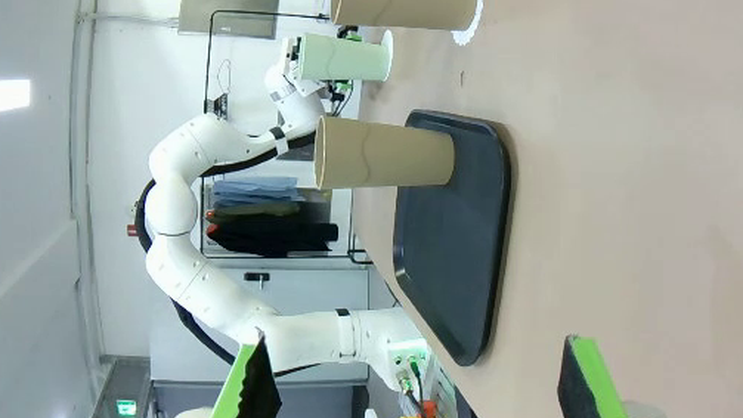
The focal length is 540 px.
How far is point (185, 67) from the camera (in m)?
3.883
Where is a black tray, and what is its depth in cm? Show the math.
Pixel: (448, 226)
Edge pixels: (437, 337), (462, 117)
Apparent size = √((462 − 437)² + (337 − 117)²) = 221 px
Actual size ≈ 26.3 cm
Distance = focal length × actual size / apparent size = 540 × 26.3 / 221 = 64.3 cm
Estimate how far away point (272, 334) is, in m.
0.986
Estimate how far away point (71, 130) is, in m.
3.439
